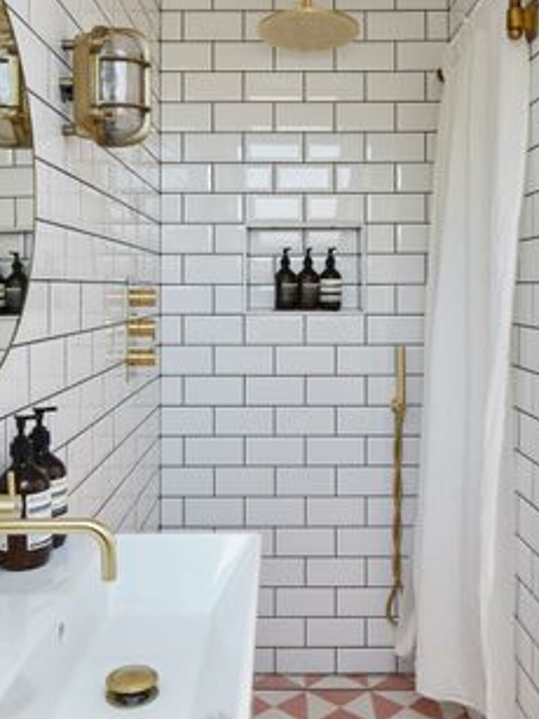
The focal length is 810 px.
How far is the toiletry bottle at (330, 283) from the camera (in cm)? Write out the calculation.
Edge pixels: (330, 247), (329, 311)
Actual size: about 22.6 cm
Apparent size = sqrt((330 - 329)^2 + (311 - 247)^2) = 64 px
Distance from the camera = focal length * actual size / apparent size = 810 * 22.6 / 64 = 286.0 cm
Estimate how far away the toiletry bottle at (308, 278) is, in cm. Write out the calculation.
Edge pixels: (308, 247), (308, 310)
Actual size: about 22.6 cm
Apparent size = 310 - 247 = 63 px
Distance from the camera = focal length * actual size / apparent size = 810 * 22.6 / 63 = 290.6 cm
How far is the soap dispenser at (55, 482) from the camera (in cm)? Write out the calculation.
Edge pixels: (39, 405), (63, 543)
Actual size: about 23.7 cm
Apparent size = sqrt((63 - 39)^2 + (543 - 405)^2) = 140 px
Distance from the camera = focal length * actual size / apparent size = 810 * 23.7 / 140 = 137.1 cm
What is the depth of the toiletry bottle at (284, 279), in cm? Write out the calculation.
Edge pixels: (286, 247), (286, 311)
Actual size: about 22.6 cm
Apparent size = 311 - 247 = 64 px
Distance from the camera = focal length * actual size / apparent size = 810 * 22.6 / 64 = 286.0 cm
